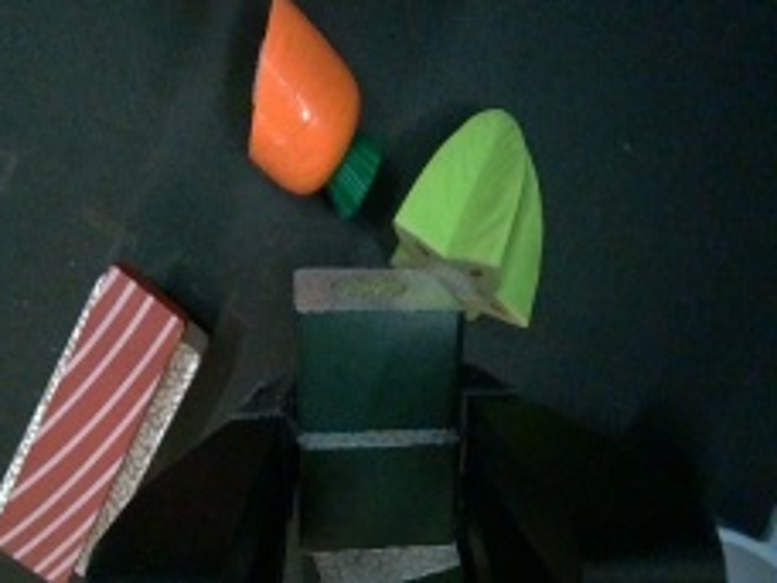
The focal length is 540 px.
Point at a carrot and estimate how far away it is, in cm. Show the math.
Pixel: (301, 86)
Endpoints: (253, 90), (358, 99)
Size in pixels = sqrt((358 - 253)^2 + (99 - 90)^2) = 105 px
Physical size: about 3.4 cm
Depth = focal length * physical size / size in pixels = 540 * 3.4 / 105 = 17.5 cm
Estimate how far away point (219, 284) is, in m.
0.194
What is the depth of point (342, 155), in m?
0.171
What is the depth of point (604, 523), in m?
0.075
